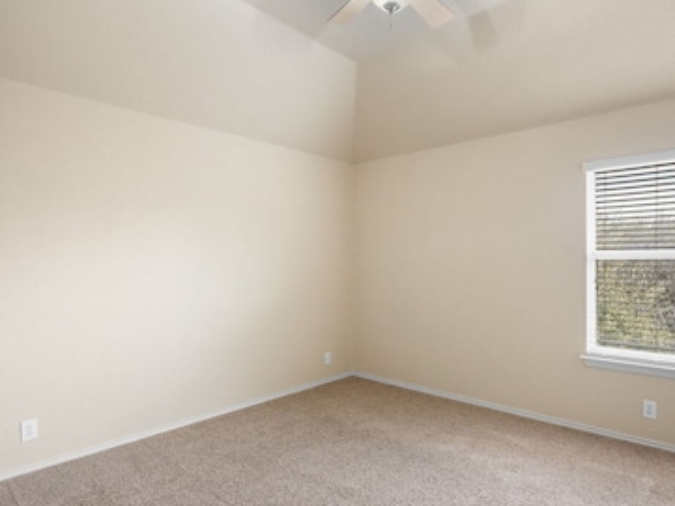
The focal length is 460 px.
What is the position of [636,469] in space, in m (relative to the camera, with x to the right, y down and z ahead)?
(1.89, 1.37, 2.75)

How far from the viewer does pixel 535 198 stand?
370 cm

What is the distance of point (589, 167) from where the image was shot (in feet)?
11.1

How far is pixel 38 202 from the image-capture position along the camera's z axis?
3.06m

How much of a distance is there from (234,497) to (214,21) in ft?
9.59

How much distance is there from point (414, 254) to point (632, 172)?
2.01 meters

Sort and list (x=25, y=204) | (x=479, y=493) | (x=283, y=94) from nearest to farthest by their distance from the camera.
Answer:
(x=479, y=493), (x=25, y=204), (x=283, y=94)

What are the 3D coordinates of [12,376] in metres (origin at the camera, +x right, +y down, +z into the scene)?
(-1.98, 0.76, 2.94)

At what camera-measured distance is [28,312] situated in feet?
9.89

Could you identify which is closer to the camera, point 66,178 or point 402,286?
point 66,178

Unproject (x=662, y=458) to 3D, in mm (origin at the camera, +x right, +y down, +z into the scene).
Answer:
(2165, 1369, 2886)

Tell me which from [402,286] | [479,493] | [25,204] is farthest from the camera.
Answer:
[402,286]

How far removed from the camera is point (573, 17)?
2.77 meters

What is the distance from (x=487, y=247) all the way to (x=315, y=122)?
1943 millimetres

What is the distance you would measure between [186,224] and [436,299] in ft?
7.72

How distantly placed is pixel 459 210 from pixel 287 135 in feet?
5.69

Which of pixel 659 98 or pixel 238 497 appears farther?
pixel 659 98

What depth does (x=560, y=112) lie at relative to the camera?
3.46 metres

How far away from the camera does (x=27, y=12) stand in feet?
8.80

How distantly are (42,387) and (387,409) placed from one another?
2.56 m

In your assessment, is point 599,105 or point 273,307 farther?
point 273,307

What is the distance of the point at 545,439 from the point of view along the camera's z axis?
10.7 feet

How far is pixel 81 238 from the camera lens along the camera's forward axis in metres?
3.23
